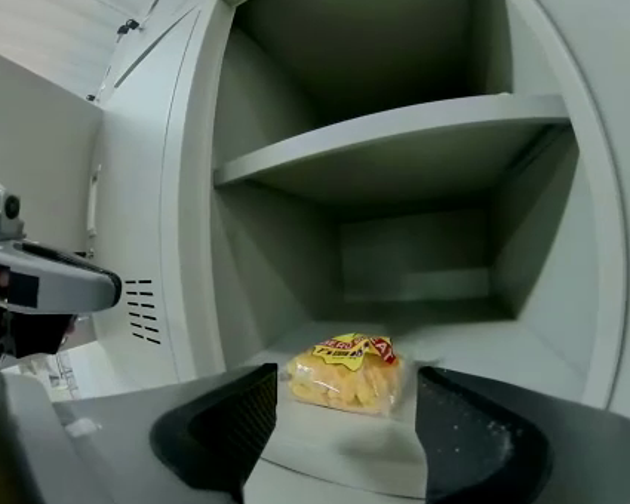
Operator: What's the z-distance of the spot at (334, 113) from the camera?
Robot: approx. 18.3 in
Operator: What's the z-distance of the bag at (344, 377) from the camera?
Robot: approx. 5.4 in
Operator: What's the z-distance of the spot at (446, 110) from the camera?
Robot: approx. 4.7 in
Operator: What's the z-distance of the spot at (326, 52) from the camera?
Robot: approx. 11.1 in
Operator: What's the z-distance of the spot at (172, 248) from the camera?
Robot: approx. 6.4 in
Operator: What's the z-distance of the spot at (285, 443) from the camera?
Robot: approx. 4.5 in
